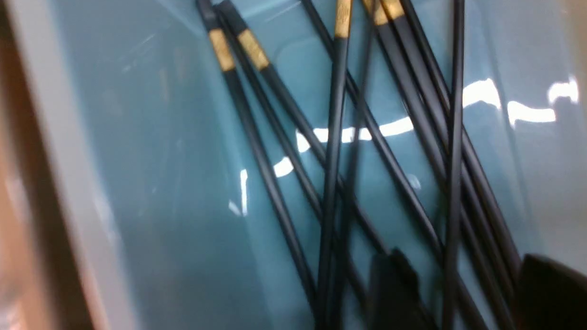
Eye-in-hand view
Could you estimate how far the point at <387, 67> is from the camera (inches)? The camera is 8.0 in from the point at <387, 67>.
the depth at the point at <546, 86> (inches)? It's about 7.4 in away.
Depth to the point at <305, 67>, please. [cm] Somewhere near 21.2 cm.
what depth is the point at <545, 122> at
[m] Looks like 0.187 m.
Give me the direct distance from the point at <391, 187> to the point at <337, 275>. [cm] 5.0 cm or so.
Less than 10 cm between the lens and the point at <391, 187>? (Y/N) N.
